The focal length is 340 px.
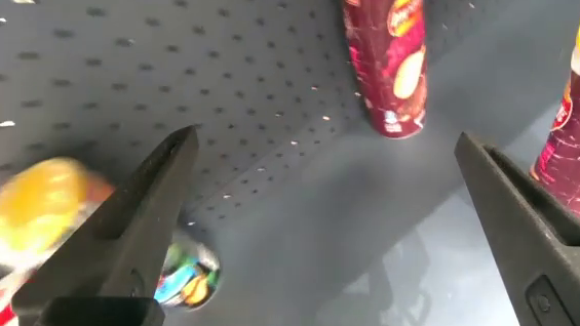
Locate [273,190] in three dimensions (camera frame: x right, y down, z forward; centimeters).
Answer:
(-2.0, 3.4, 41.7)

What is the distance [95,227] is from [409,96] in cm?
32.7

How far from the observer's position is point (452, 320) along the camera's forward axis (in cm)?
28.2

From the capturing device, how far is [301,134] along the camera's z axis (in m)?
0.393

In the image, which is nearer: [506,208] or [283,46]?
[506,208]

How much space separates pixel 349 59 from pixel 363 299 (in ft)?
0.814

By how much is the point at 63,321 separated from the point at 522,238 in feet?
0.351

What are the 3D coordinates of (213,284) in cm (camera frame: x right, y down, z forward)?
(-8.2, 13.0, 36.2)

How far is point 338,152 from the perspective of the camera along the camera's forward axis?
41.5 centimetres

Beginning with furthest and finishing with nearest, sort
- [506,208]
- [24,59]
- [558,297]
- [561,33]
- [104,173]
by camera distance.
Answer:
1. [561,33]
2. [104,173]
3. [24,59]
4. [506,208]
5. [558,297]

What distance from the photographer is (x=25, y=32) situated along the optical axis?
0.209m

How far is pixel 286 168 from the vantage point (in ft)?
1.357

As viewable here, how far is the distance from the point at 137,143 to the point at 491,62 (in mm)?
420

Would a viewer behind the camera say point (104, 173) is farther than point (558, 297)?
Yes

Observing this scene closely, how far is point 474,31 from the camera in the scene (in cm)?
44.8

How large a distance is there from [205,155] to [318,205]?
138 millimetres

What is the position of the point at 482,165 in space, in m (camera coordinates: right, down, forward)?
(0.063, 0.001, 0.107)

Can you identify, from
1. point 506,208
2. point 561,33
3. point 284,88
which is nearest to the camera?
point 506,208

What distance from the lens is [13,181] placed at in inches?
9.63

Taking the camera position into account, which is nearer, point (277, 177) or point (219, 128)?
point (219, 128)

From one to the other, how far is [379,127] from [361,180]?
6.8 cm

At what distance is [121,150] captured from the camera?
0.287 m

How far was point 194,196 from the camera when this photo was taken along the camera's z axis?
0.360 m
